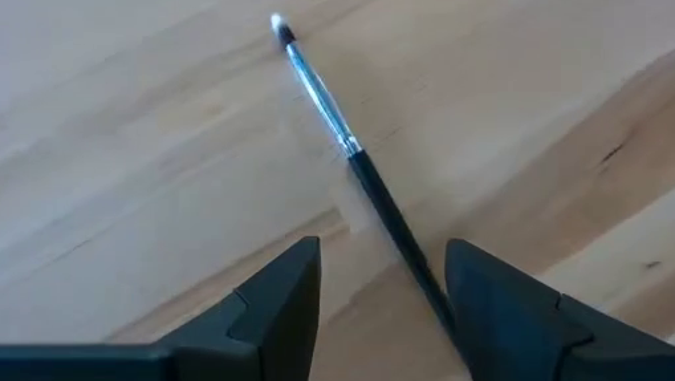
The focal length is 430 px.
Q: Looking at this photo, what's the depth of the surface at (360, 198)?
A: 14.4 centimeters
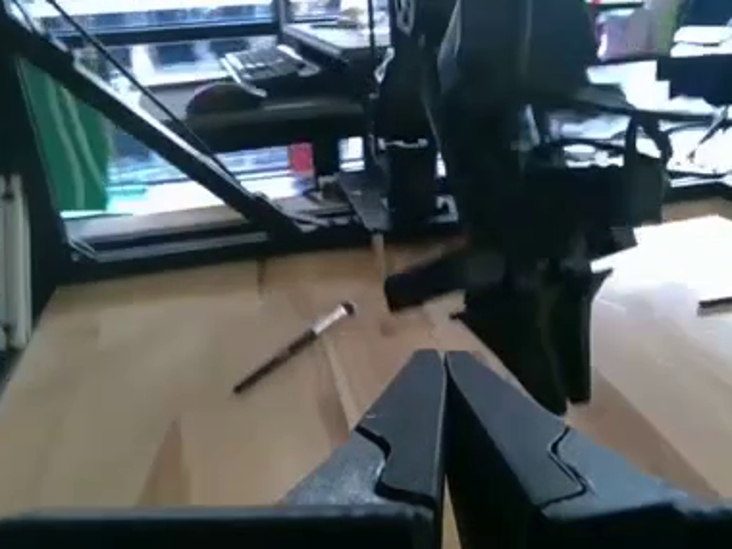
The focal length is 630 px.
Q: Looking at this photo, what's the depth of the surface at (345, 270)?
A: 59.1 centimeters
